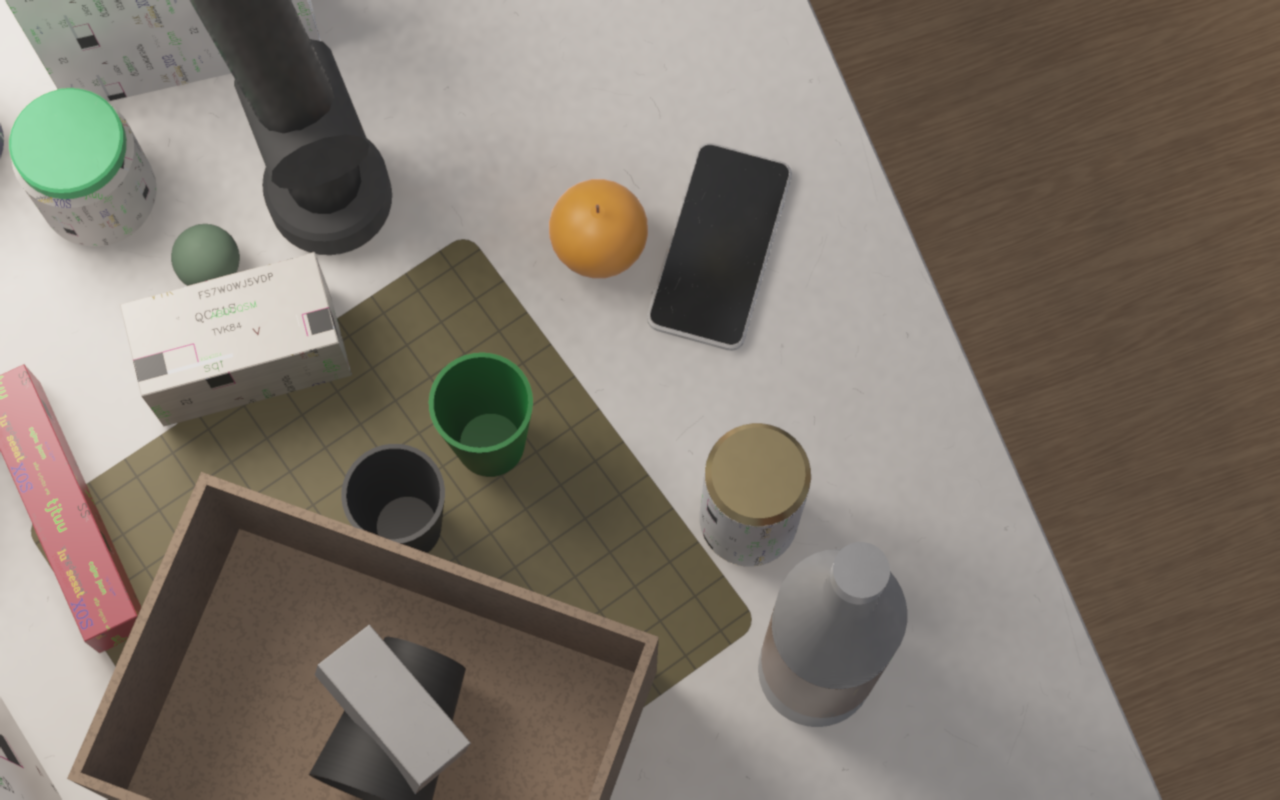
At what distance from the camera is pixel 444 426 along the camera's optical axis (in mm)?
1410

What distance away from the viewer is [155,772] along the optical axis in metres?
1.41

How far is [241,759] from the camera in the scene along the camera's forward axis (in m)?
1.41

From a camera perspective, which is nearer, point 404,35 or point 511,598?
point 511,598

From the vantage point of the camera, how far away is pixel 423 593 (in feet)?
4.70

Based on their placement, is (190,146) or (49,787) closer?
(49,787)

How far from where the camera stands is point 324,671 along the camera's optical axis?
1.33 meters

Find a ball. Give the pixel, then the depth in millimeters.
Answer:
(204, 254), 1464 millimeters

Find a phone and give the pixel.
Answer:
(719, 246)

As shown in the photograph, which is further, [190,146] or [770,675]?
[190,146]

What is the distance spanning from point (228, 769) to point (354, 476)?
8.25 inches

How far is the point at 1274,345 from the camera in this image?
217.7 centimetres

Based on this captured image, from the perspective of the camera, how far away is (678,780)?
1.41m

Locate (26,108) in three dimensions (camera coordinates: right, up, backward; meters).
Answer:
(-0.405, 0.193, -1.439)

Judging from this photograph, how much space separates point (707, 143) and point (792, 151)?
6.1 cm

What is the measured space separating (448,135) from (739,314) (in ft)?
0.81

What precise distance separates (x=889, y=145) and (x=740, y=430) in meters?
0.95

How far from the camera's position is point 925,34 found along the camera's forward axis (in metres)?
2.28

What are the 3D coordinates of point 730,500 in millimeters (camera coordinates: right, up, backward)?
(56, -62, -1337)
